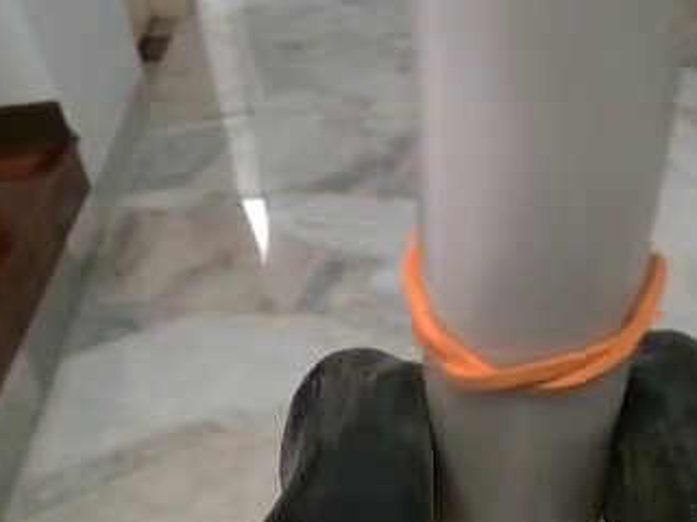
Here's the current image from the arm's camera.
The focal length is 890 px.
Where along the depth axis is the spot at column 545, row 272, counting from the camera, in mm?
Around 67 mm.
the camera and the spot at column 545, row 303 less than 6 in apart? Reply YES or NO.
YES.
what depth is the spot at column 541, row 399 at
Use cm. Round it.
Around 7 cm.
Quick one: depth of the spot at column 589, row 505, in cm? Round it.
Around 9 cm.
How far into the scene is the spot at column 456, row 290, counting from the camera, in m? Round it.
Around 0.07 m.
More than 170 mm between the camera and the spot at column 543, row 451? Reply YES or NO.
NO.
